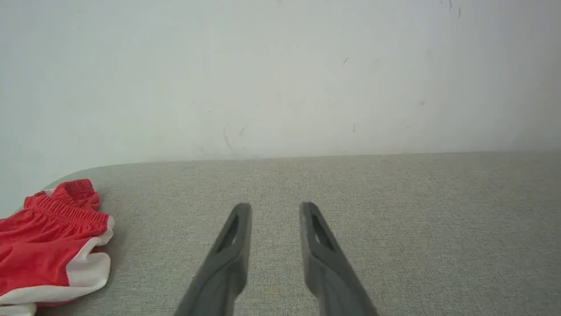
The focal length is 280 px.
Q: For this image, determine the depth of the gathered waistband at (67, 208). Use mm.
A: Its depth is about 292 millimetres.
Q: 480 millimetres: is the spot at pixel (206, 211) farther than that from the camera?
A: No.
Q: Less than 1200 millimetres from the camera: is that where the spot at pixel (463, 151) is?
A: Yes.
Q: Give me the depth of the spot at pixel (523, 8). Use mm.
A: It's 446 millimetres away.
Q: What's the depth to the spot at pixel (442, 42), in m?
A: Its depth is about 0.481 metres.
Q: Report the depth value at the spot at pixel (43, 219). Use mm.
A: 278 millimetres or so.
